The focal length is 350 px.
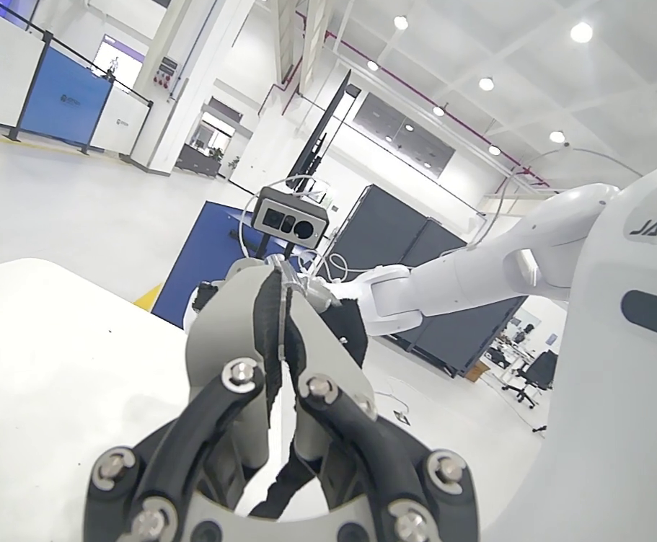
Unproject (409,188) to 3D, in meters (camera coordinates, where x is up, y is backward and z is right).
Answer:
(1.611, -7.127, 1.568)

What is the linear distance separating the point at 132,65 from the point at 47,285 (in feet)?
20.583

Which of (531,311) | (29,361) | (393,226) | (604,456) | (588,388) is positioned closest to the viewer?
(604,456)

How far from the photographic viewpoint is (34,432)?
0.320m

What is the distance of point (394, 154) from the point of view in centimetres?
705.0

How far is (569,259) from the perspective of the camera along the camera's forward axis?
0.441 metres

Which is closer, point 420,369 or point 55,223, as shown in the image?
point 55,223

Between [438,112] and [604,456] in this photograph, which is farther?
[438,112]

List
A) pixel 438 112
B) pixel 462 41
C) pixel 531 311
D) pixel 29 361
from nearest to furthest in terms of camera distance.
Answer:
pixel 29 361
pixel 462 41
pixel 531 311
pixel 438 112

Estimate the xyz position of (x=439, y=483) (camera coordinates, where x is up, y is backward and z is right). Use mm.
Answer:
(-44, -70, 23)

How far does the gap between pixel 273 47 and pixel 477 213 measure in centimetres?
515.5

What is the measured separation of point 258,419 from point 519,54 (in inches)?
236.33

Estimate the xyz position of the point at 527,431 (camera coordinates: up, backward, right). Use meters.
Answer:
(-1.911, -4.202, 2.378)

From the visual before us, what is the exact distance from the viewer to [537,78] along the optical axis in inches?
196.46

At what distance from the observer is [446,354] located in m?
4.508

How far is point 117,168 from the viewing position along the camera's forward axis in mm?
4551

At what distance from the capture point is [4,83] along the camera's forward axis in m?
2.864

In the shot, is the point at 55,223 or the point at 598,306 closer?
the point at 598,306

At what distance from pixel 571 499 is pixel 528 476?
0.225ft

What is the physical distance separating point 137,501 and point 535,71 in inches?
242.80

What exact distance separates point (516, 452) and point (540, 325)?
320.1 centimetres

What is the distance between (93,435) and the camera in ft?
1.191

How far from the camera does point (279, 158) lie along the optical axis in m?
6.987
